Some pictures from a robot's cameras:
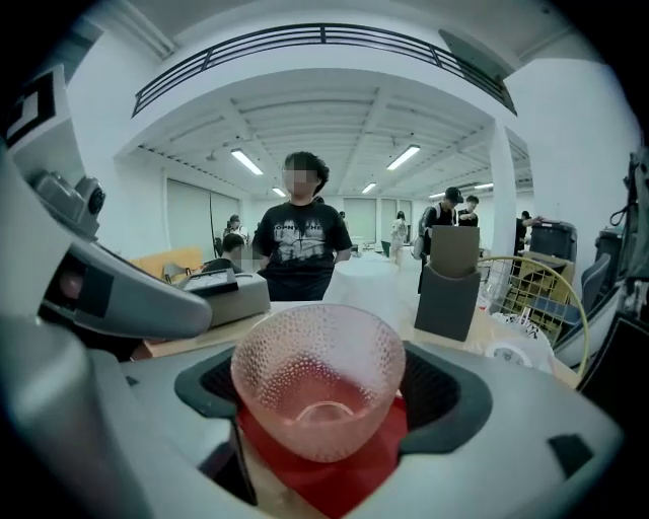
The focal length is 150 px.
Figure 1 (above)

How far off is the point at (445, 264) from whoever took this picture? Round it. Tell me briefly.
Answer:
Somewhere near 0.2 m.
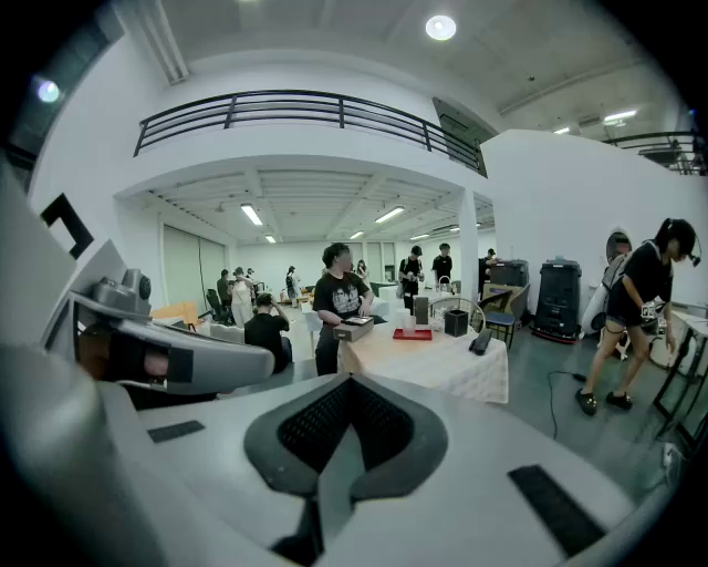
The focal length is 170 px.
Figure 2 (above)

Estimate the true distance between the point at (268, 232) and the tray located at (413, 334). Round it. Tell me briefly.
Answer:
approx 5.2 m
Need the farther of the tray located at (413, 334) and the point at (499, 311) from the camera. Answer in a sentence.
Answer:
The point at (499, 311) is further.
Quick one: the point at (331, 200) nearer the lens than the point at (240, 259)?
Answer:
yes
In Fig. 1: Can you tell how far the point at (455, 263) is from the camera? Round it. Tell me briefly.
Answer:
0.2 m.
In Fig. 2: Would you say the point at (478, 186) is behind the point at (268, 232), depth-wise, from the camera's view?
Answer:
no
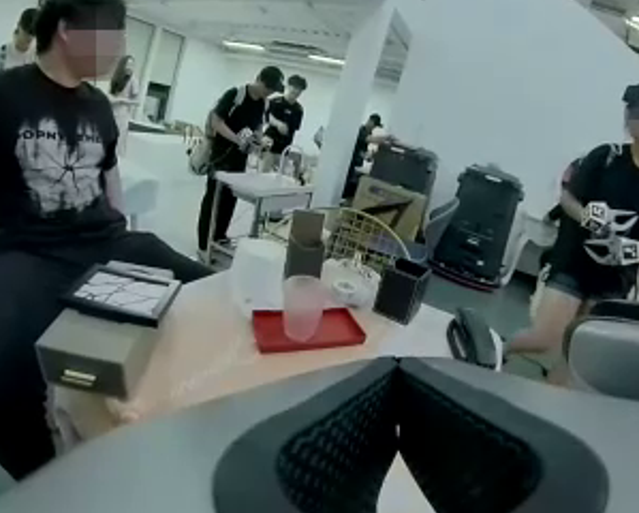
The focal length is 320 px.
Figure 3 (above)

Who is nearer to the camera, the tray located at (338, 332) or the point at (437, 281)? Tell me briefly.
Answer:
Going with the tray located at (338, 332).
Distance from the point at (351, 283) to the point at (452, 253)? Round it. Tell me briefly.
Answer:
Straight line: 2.2 m.
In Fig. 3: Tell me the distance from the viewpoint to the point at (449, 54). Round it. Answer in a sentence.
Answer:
It's roughly 2.8 m from the lens.
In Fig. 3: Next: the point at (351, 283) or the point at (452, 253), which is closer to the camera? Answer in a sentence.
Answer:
Pretty sure it's the point at (351, 283).
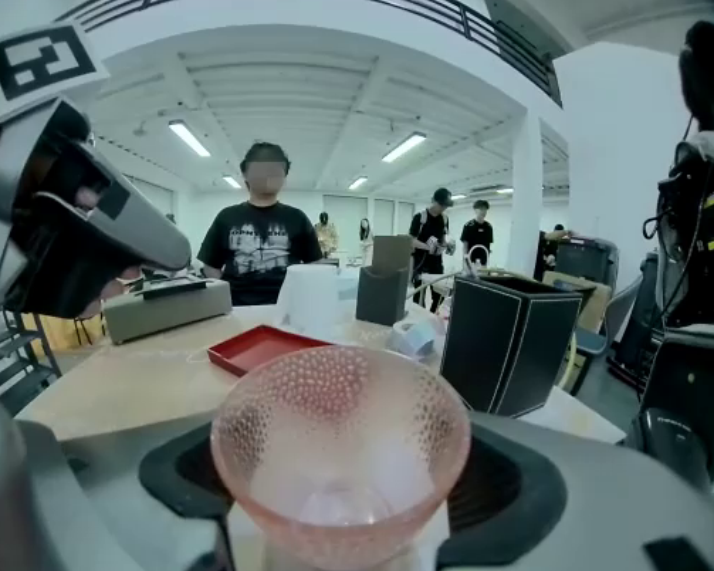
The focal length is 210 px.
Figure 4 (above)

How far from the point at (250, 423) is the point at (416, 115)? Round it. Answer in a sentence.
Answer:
It comes to 3.4 m.
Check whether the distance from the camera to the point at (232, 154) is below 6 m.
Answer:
yes
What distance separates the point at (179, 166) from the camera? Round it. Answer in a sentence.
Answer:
The point at (179, 166) sits about 3.3 m away.
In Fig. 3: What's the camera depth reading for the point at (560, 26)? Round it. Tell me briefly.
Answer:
Somewhere near 2.2 m.
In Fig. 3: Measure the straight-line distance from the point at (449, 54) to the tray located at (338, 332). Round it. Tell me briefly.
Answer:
3.4 m
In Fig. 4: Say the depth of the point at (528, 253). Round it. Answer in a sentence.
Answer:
I'd estimate 1.9 m.
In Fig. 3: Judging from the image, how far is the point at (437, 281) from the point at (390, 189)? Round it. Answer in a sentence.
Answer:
The distance is about 0.9 m.
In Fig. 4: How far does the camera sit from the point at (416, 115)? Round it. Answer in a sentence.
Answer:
I'd say 2.4 m.
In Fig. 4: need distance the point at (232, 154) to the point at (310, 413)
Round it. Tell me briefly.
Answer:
Approximately 4.5 m.
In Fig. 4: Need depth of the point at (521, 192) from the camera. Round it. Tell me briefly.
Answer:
Estimated at 1.9 m.
